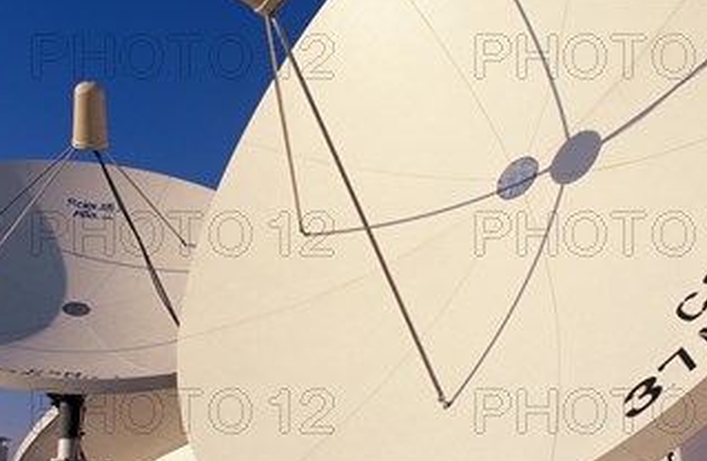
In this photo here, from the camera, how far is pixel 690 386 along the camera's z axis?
5365mm

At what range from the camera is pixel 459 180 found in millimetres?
10600

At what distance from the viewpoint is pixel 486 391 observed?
7609 mm

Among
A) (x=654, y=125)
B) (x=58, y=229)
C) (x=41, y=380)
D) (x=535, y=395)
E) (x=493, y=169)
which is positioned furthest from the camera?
(x=58, y=229)

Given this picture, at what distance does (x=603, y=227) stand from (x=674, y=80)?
169 centimetres

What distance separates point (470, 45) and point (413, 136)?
54.1 inches

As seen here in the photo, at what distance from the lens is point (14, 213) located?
20.2m

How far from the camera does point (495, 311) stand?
8460 millimetres

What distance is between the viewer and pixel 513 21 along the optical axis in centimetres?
1093

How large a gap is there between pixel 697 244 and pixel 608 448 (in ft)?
6.81

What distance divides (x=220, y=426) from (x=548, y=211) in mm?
4466

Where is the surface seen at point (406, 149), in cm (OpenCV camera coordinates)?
(69, -108, 1156)

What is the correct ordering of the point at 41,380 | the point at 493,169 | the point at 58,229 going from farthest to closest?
1. the point at 58,229
2. the point at 41,380
3. the point at 493,169

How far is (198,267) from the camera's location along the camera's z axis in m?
12.3

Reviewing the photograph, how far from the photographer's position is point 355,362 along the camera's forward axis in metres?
9.64

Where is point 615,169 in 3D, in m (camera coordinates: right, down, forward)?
(2.48, -0.57, 8.46)

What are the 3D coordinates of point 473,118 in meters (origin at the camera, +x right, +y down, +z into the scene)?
(1.48, -1.41, 10.97)

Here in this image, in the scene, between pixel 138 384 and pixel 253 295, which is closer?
pixel 253 295

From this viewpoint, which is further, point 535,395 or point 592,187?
point 592,187

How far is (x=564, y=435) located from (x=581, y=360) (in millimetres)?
945

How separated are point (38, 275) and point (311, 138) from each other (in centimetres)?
964

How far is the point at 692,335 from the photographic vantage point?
19.3 ft

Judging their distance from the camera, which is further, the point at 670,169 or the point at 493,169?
the point at 493,169
